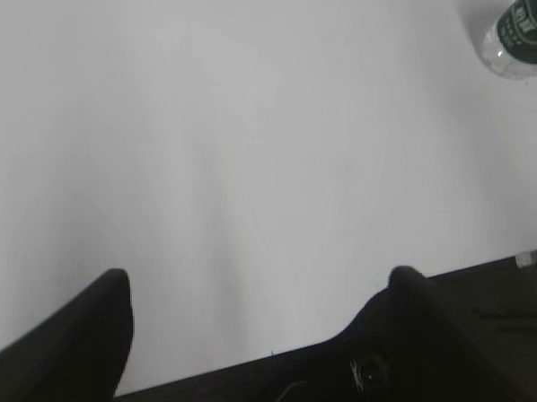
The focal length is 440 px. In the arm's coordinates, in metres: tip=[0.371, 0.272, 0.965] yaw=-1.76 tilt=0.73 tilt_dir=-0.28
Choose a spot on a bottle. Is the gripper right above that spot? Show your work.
Bottle: pixel (510, 42)
Spot straight below the gripper: (233, 323)
Gap right in the picture ~ 0.211 m
Gap up in the picture ~ 0.211 m
Picture right, in the arm's axes = (cos(yaw), sin(yaw)) = (cos(-1.76), sin(-1.76)) = (-0.188, -0.982)
Picture up, in the arm's axes = (-sin(yaw), cos(yaw)) = (0.982, -0.188)
Move = gap right * picture right + gap up * picture up = 0.211 * (-0.188, -0.982) + 0.211 * (0.982, -0.188) = (0.168, -0.247) m
Goal = tip + move = (0.371, 0.272) + (0.168, -0.247) = (0.539, 0.025) m
Distance to move = sqrt(0.168**2 + (-0.247)**2) = 0.299 m
Lined up (within 0.02 m)? 0.299 >= 0.02, so no
